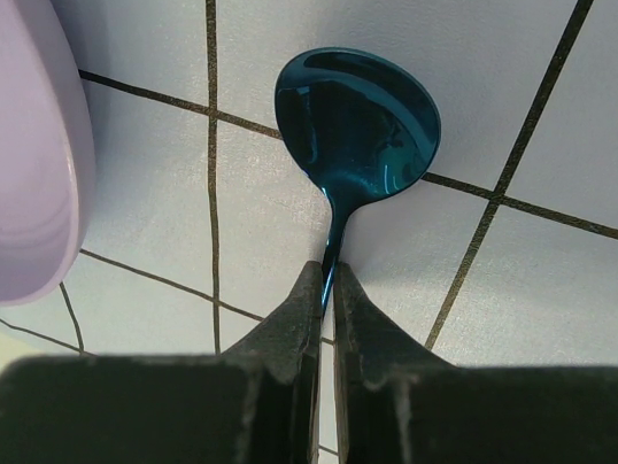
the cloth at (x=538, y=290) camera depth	5.0 inches.
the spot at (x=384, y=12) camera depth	3.8 inches.
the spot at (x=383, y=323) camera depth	3.7 inches.
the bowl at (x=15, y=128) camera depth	6.3 inches.
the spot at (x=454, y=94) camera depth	4.0 inches.
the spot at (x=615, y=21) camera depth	3.3 inches.
